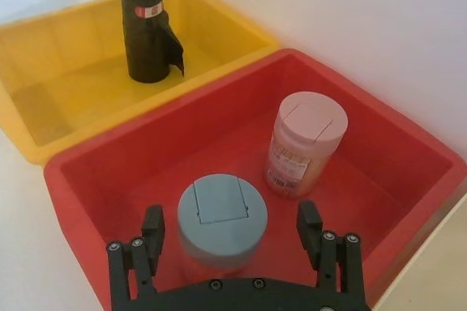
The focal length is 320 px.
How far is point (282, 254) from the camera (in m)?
0.245
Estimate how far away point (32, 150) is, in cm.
21.1
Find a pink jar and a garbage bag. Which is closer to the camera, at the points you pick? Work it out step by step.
Pink jar: at (310, 123), depth ≈ 22.2 cm
Garbage bag: at (152, 45), depth ≈ 32.3 cm
Compare the depths: 22.2 < 32.3
Closer to the camera: pink jar
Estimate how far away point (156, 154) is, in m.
0.261
